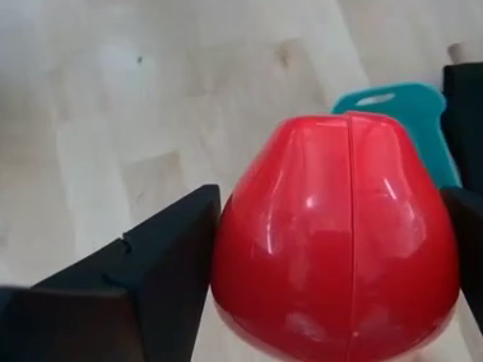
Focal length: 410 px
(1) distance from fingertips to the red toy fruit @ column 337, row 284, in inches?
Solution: approximately 1.3in
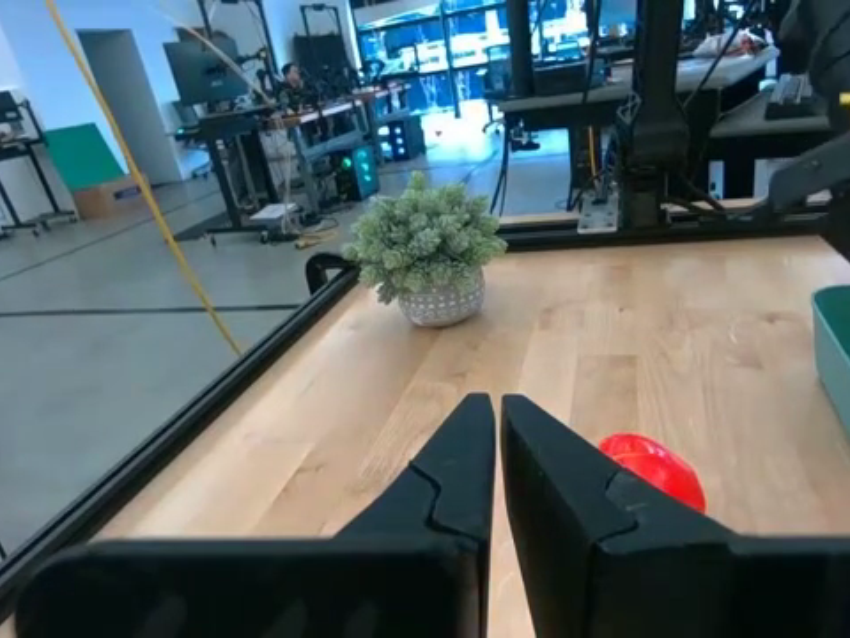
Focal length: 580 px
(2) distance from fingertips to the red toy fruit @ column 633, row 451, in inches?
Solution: approximately 8.8in
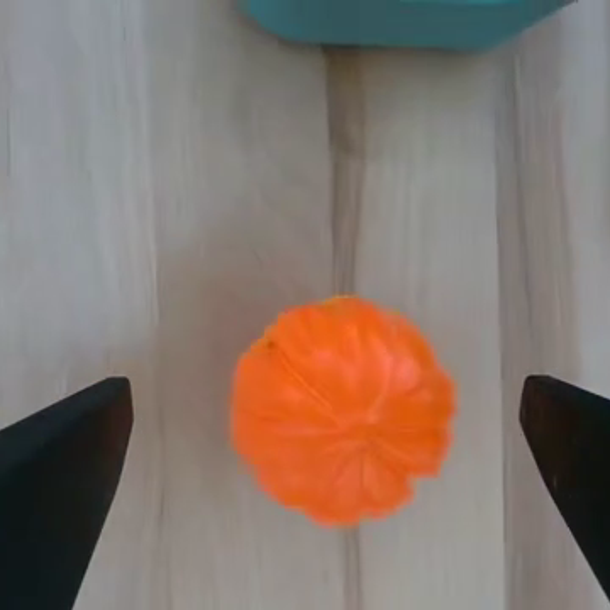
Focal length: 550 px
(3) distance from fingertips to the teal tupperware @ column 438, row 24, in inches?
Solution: approximately 3.5in
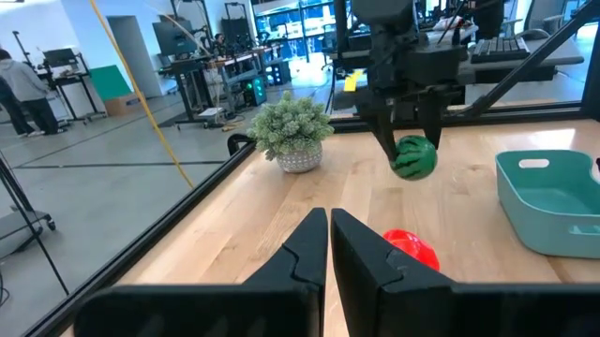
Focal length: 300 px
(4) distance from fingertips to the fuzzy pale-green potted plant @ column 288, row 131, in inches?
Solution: approximately 16.7in
